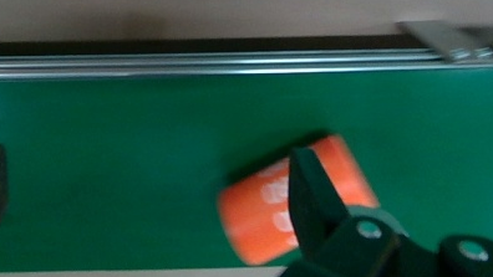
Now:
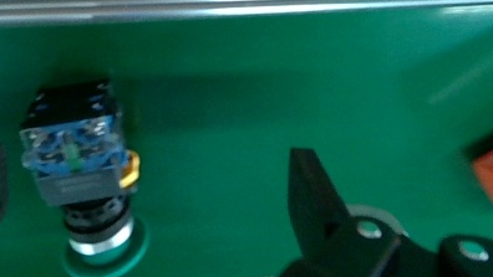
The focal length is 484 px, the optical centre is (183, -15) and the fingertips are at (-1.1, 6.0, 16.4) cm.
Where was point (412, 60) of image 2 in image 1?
[205, 110]
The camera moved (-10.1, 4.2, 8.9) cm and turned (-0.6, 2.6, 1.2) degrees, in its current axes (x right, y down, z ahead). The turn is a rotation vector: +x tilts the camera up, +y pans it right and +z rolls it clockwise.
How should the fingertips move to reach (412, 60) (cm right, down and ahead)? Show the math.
Same point in image 1: (205, 110)
Lens distortion: small
Without the rotation = (205, 110) rotated by (0.6, -2.6, -1.2) degrees = (186, 104)
Shift in x = 186 - 412 = -226 px
Pixels from centre = 186 - 183 = 3 px
Depth = (focal length * move right - pixels from centre * move ahead) / shift = (484 * (-10.1) - 3 * 8.9) / (-226) = (-4888.4 - 26.7) / (-226) = -4915.1 / (-226) = 21.7 cm
Right of the camera = (x - centre x) * depth / focal length = (412 - 183) * 21.7 / 484 = 10.3 cm
Down from the camera = (y - centre y) * depth / focal length = (60 - (-15)) * 21.7 / 484 = 3.4 cm
From the fingertips = (right, down, depth) - fingertips = (10.3, 3.4, 21.7) - (-1.1, 6.0, 16.4) = (11.4, -2.6, 5.3) cm
If I closed now, would that point be between the fingertips? no
